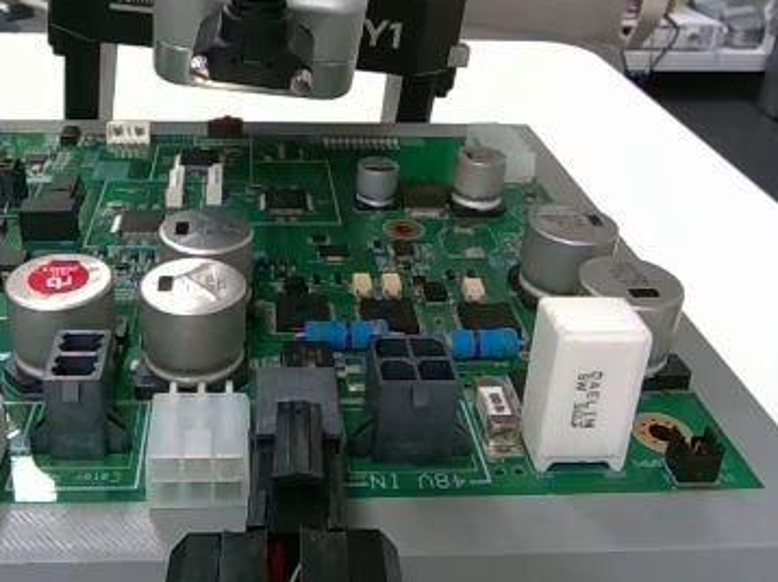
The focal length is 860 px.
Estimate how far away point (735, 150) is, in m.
2.383
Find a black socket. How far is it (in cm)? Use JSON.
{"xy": [413, 387], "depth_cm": 11.8}
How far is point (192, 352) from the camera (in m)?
0.134
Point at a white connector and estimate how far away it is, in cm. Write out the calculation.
Pixel: (194, 439)
Edge pixels: (197, 394), (197, 507)
Apparent size = 507 - 394 = 113 px
True size ≈ 1.5 cm
Distance = focal length × true size / apparent size = 860 × 1.5 / 113 = 11.4 cm
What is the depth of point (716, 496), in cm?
11.8
